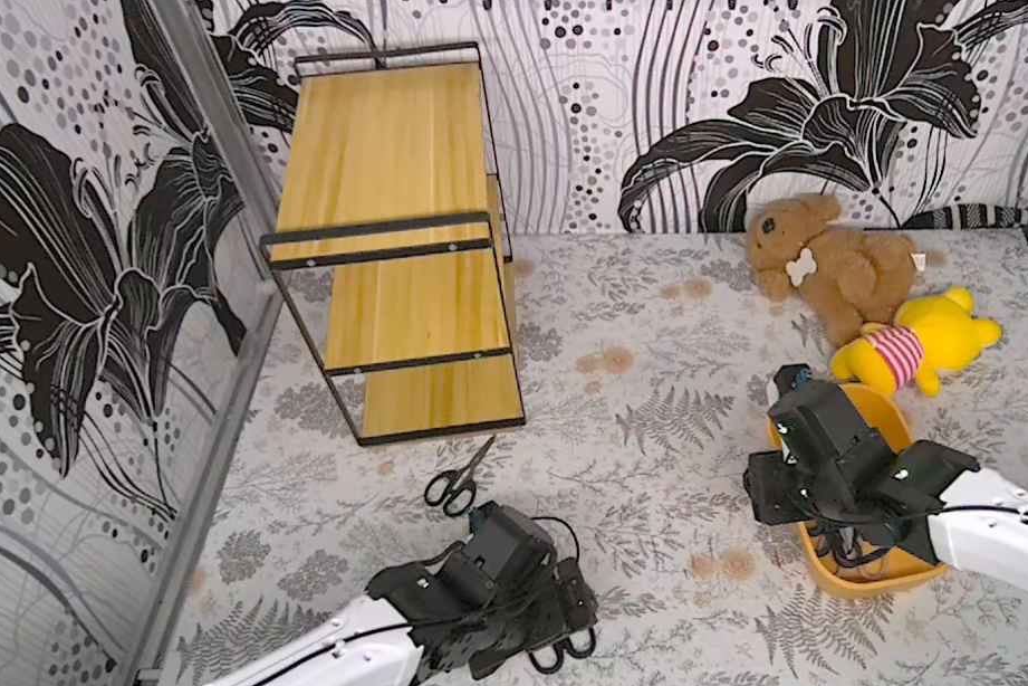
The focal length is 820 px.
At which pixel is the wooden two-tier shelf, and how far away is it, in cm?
(400, 284), 94.9 cm
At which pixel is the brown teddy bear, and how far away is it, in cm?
(852, 282), 103.4 cm
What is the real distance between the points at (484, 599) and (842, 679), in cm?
40.6
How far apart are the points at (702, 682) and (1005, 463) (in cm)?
45.8
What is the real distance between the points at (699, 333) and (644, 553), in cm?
32.8
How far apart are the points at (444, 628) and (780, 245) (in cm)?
69.9
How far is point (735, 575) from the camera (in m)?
0.900
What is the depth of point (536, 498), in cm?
96.5
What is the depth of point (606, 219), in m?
1.257
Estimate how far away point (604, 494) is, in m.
0.970
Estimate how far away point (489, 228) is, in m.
0.748
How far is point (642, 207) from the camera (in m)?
1.240
